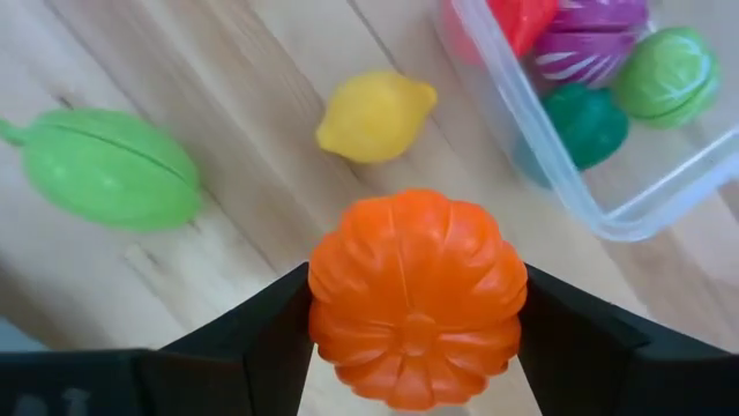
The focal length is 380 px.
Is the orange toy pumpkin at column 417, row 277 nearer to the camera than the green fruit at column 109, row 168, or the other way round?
orange toy pumpkin
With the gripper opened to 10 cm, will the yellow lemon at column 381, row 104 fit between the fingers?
yes
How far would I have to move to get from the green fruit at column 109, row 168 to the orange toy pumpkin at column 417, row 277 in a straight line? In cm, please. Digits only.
13
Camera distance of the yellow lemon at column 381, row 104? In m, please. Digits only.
0.17
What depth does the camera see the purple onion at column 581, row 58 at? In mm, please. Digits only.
185
